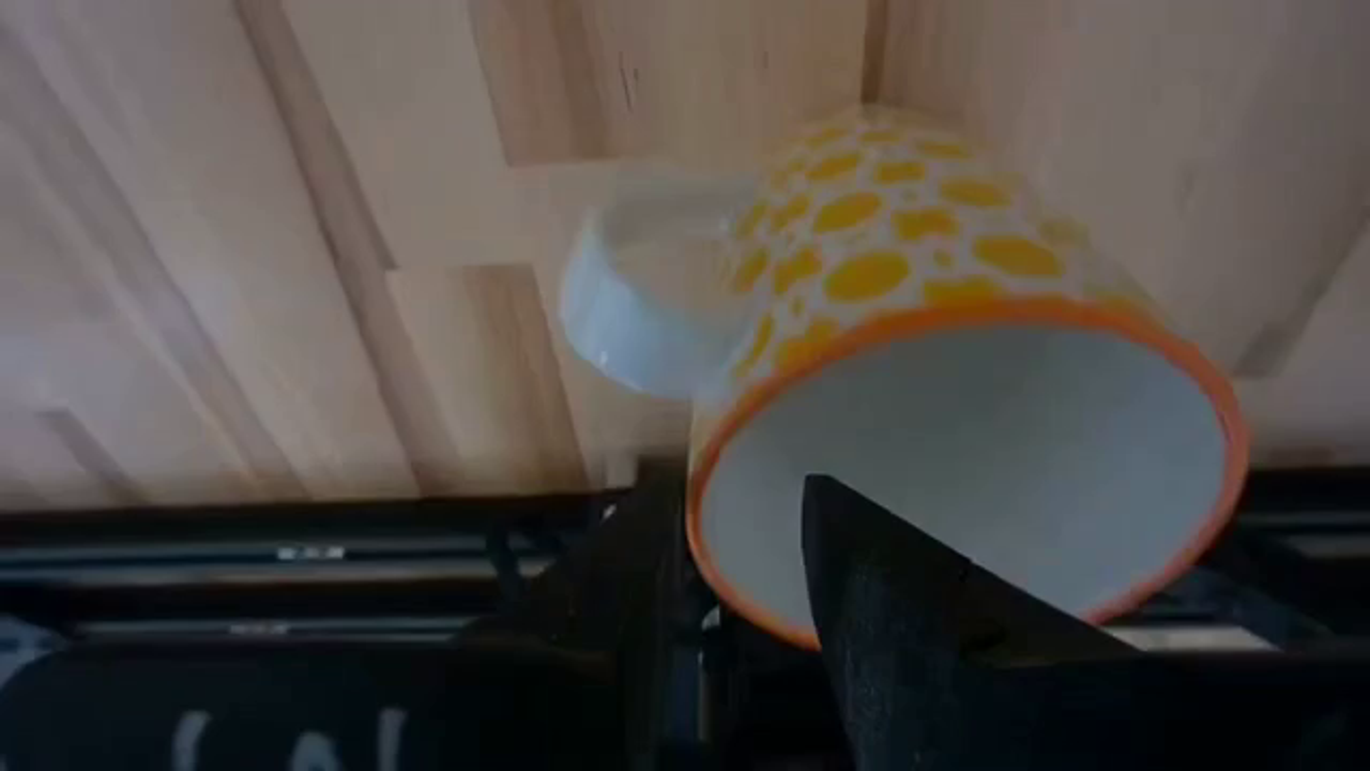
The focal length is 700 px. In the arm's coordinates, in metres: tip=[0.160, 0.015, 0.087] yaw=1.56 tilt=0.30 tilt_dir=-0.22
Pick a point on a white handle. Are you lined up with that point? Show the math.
White handle: at (649, 345)
Where the gripper would land: (753, 485)
Error right in the picture: about -0.017 m
Error up in the picture: about 0.020 m
Picture right, in the arm's axes = (cos(yaw), sin(yaw)) = (cos(1.56), sin(1.56)) = (0.011, 1.000)
Picture up, in the arm's axes = (-sin(yaw), cos(yaw)) = (-1.000, 0.011)
Move = error right * picture right + error up * picture up = -0.017 * (0.011, 1.000) + 0.020 * (-1.000, 0.011) = (-0.020, -0.017) m
Target = tip + move = (0.160, 0.015) + (-0.020, -0.017) = (0.140, -0.002) m
Distance to move = sqrt((-0.020)^2 + (-0.017)^2) = 0.026 m
Lined up (within 0.02 m)? 0.026 >= 0.02, so no
